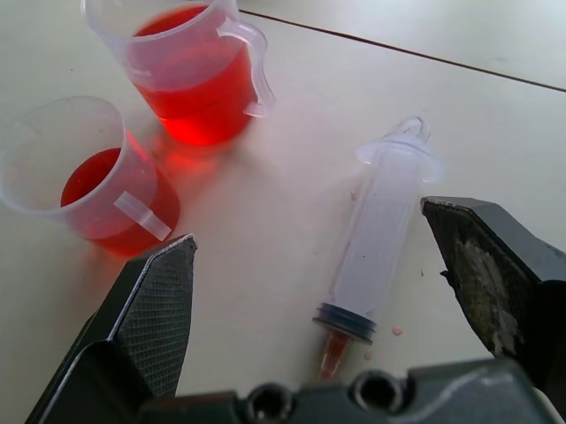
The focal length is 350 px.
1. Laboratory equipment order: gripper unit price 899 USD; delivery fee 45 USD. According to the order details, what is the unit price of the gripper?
899 USD
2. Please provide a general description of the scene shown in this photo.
Translucent plastic cups holding red liquid stand on a pale surface, and a clear syringe lies to their right. A few small reddish drops are visible near the syringe. Dark gripper fingers extend into the view from the lower left and the right.
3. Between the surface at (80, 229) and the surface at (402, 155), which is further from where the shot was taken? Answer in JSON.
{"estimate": "surface at (402, 155)"}
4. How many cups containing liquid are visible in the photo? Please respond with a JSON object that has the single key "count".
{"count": 2}
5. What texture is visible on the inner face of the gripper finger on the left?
The inner face has a fine, grid-like texture.
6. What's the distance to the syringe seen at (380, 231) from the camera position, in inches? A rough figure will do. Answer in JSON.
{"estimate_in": 8}
